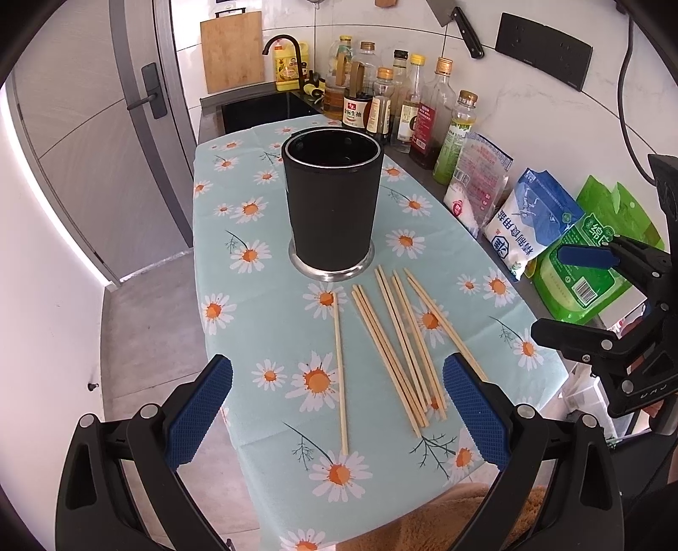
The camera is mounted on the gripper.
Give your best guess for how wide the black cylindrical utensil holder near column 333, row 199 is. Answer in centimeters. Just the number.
10
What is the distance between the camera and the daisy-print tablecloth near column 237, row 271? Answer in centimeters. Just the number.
35
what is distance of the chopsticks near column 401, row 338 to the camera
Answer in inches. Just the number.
12
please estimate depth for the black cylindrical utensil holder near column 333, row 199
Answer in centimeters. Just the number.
25
